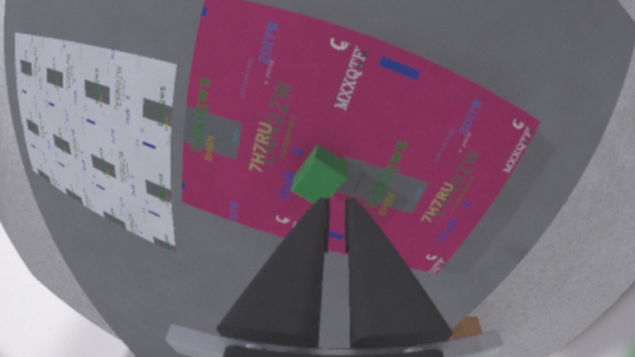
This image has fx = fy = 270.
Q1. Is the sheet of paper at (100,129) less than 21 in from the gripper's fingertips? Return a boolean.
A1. true

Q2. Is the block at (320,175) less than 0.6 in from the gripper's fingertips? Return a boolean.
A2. false

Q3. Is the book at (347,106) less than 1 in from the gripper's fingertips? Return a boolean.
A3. false

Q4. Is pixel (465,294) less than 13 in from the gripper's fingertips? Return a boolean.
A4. true

